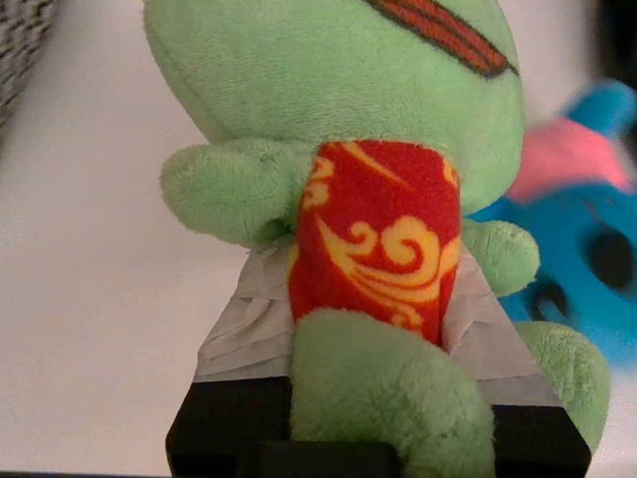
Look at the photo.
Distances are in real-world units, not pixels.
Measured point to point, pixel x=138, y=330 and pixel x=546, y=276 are 8.5 inches apart.
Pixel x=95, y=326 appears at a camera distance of 9.6 inches.
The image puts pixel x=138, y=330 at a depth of 9.7 inches.
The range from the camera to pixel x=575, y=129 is 11.9 inches.
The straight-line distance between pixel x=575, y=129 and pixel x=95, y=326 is 12.3 inches.
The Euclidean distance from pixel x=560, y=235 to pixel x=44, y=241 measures 11.1 inches.
